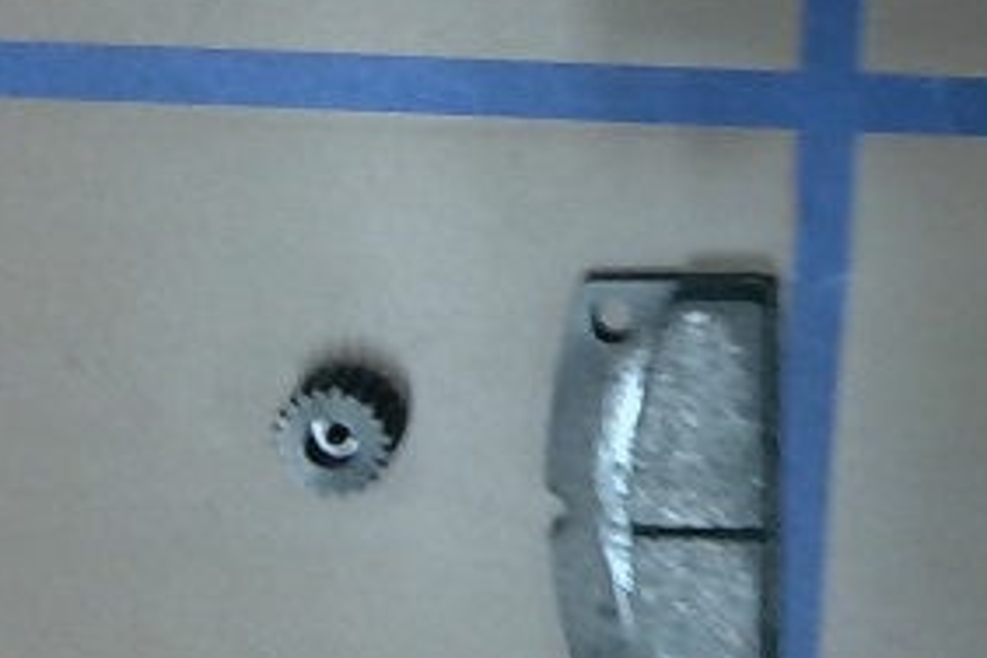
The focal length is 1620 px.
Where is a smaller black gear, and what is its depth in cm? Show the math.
Position in the image: (341, 425)
Endpoints: (301, 476), (387, 375)
Apparent size = √((387 − 301)² + (476 − 375)²) = 133 px
True size ≈ 2.3 cm
Distance from the camera = focal length × true size ÷ apparent size = 1620 × 2.3 ÷ 133 = 28.0 cm
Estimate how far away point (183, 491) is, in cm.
29.7
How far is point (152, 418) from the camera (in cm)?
29.3
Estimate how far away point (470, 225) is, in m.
0.278
